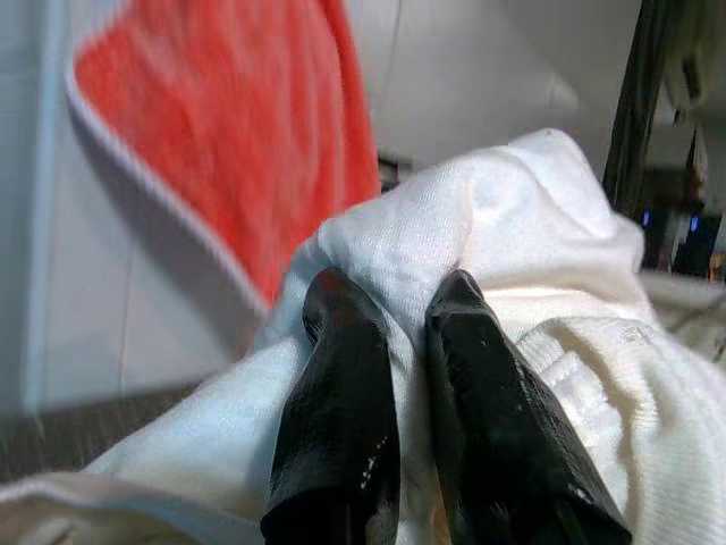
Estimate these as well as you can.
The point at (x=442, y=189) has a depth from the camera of 0.10 metres.
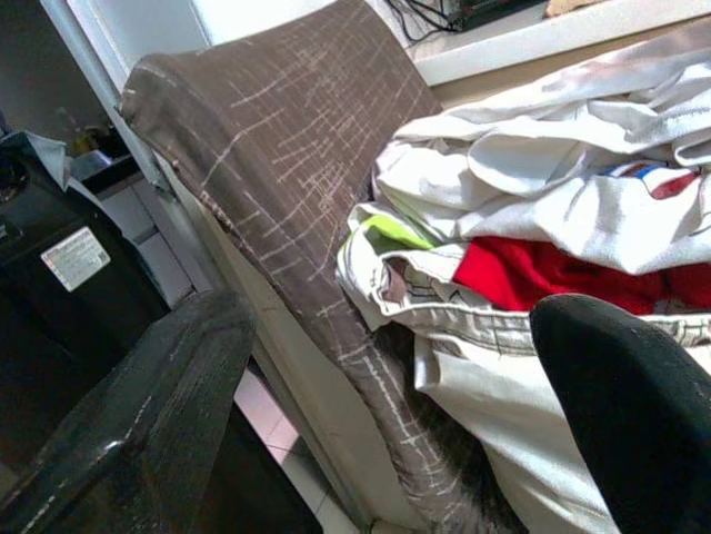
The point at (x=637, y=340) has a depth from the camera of 0.07 metres.
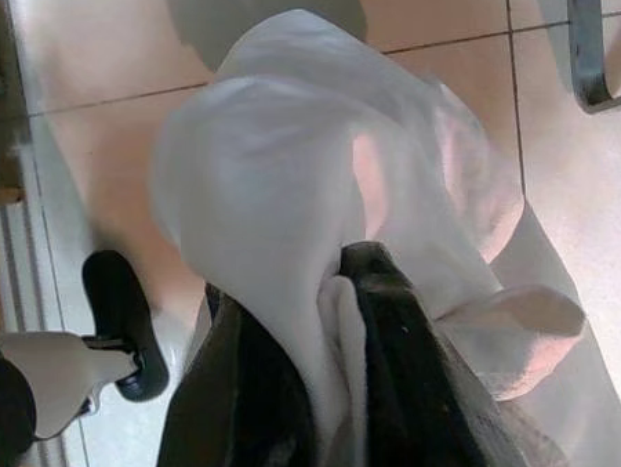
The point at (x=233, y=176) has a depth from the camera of 0.09 metres.
